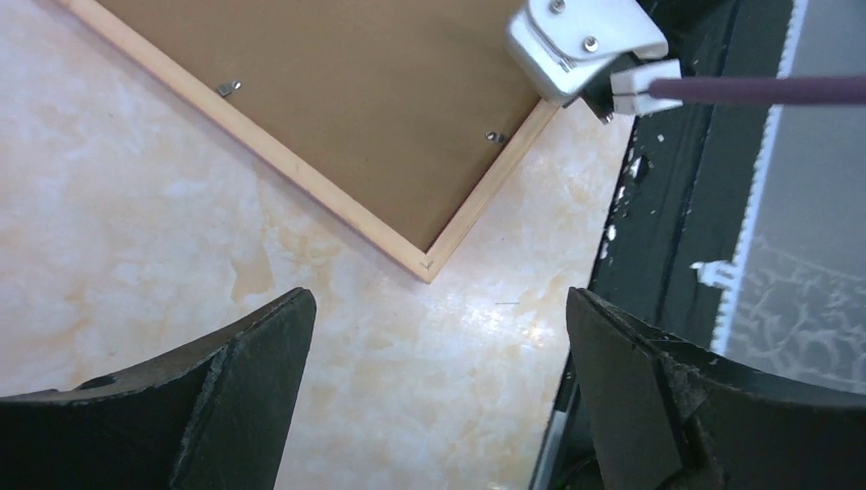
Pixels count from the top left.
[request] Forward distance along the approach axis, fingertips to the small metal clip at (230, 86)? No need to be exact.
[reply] 8 in
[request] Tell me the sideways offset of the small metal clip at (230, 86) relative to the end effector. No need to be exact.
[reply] left by 6 in
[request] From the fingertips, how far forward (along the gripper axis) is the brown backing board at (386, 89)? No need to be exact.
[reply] 9 in
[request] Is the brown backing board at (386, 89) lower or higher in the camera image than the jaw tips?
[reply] higher
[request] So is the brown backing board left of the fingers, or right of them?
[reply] left
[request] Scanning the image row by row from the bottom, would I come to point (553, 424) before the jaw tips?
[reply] yes
